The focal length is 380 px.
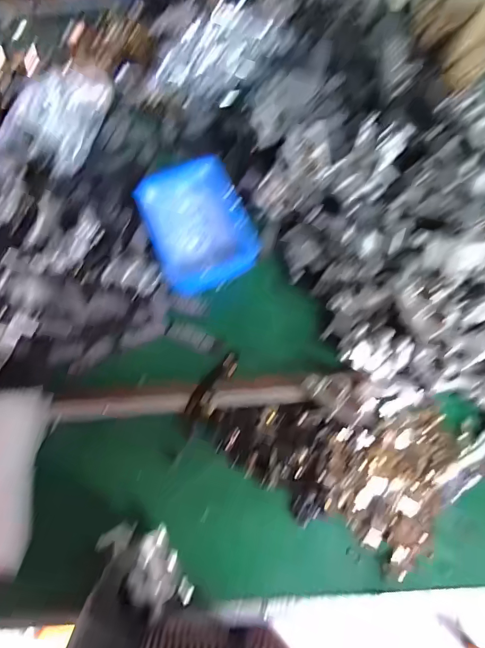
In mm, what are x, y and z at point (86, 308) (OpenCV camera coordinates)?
(-251, -25, 607)

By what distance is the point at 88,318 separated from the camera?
60.5cm

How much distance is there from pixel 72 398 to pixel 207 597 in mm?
326

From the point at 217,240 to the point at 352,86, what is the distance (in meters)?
0.36

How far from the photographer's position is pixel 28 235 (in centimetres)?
56.7

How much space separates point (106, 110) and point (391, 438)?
2.517 feet

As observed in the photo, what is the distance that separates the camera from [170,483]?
52.4cm

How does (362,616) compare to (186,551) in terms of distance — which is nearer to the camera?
(186,551)

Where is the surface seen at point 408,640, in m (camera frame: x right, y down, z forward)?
(0.474, 0.901, 1.073)

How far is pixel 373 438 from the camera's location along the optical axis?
1.756 ft

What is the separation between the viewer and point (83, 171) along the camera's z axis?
0.68m

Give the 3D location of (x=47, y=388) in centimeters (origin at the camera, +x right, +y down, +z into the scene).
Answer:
(-28.9, 9.6, 55.9)

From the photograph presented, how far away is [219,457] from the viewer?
20.87 inches

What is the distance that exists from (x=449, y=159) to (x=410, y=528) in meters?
0.51

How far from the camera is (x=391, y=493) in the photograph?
513 millimetres

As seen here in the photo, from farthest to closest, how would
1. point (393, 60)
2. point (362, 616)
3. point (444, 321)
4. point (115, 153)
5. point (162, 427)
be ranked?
point (362, 616) > point (115, 153) > point (393, 60) > point (162, 427) > point (444, 321)

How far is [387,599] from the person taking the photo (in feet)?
3.76

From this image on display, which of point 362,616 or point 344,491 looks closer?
point 344,491

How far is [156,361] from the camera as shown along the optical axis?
0.58 m

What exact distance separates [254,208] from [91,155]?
1.038 feet

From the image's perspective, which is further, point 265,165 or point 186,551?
point 265,165

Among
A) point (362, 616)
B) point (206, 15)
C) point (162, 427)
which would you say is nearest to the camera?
point (162, 427)

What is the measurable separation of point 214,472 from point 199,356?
0.552ft
